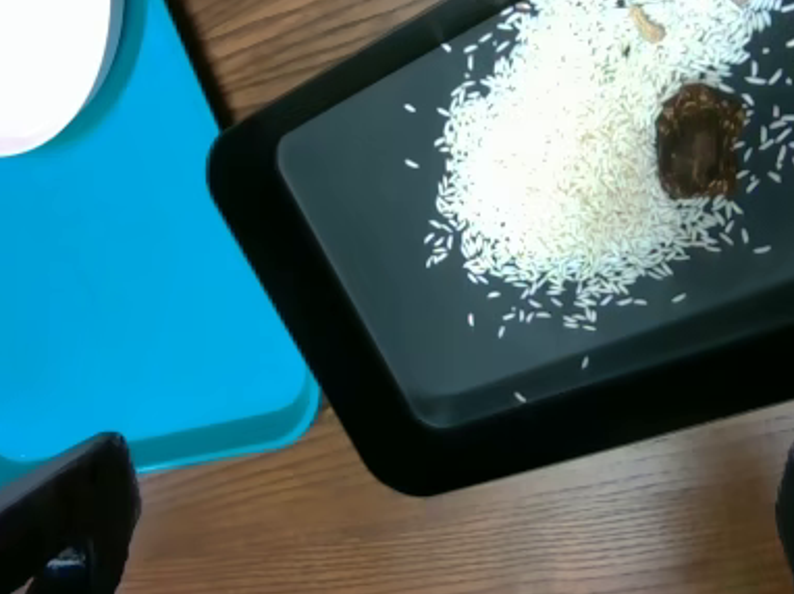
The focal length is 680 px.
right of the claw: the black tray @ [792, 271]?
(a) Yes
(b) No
a
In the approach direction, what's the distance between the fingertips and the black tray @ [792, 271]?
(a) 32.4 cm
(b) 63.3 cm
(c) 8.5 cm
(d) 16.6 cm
d
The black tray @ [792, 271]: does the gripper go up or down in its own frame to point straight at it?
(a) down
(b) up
a
